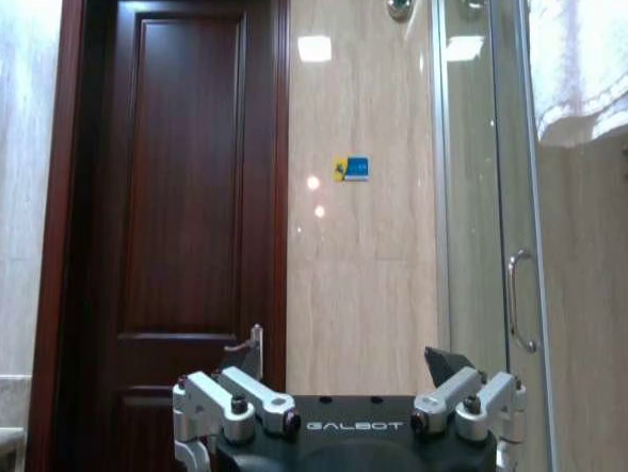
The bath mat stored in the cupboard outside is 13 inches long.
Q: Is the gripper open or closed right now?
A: The gripper is open, with its two fingers spread wide apart.
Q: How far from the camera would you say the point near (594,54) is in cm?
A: about 50.4 centimetres
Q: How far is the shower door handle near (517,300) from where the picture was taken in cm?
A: about 70.3 centimetres
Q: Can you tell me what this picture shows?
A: A robot gripper faces a dark reddish-brown door, a beige wall with a small blue and yellow sticker, and a glass door with a metal handle.
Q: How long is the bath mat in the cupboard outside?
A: The bath mat is 13 inches long.
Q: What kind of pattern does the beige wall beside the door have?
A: It has faint streaks running through it, like stone or wood grain.
